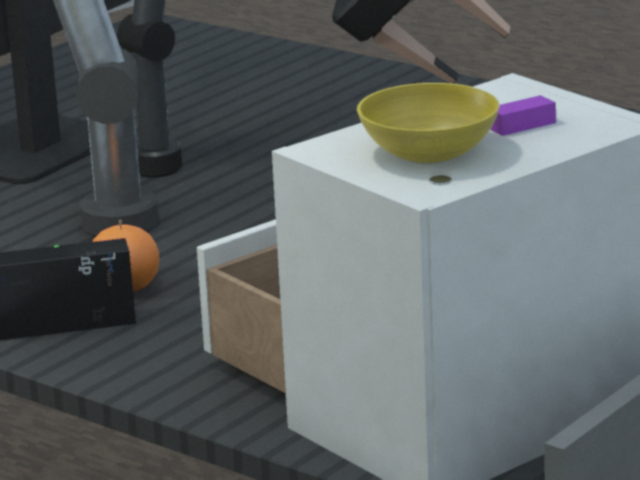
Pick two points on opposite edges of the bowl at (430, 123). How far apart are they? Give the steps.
Physical span ≈ 12.4 cm
Edges: (361, 123), (493, 123)
Span in pixels = 493 - 361 = 132 px
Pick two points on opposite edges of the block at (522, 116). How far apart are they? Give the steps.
Physical span ≈ 3.0 cm
Edges: (519, 100), (526, 129)
Span in pixels = √((526 - 519)² + (129 - 100)²) = 30 px
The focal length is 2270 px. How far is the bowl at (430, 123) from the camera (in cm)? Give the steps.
Depth = focal length · physical span / span in pixels = 2270 · 12.4 / 132 = 213.2 cm
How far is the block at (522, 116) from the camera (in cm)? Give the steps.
Depth = focal length · physical span / span in pixels = 2270 · 3.0 / 30 = 227.0 cm
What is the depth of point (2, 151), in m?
3.09
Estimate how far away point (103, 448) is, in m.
4.15
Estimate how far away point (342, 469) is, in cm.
224.0
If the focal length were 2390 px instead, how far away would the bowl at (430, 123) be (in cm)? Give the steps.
Depth = focal length · physical span / span in pixels = 2390 · 12.4 / 132 = 224.5 cm
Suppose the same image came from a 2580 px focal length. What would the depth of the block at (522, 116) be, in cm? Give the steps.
Depth = focal length · physical span / span in pixels = 2580 · 3.0 / 30 = 258.0 cm
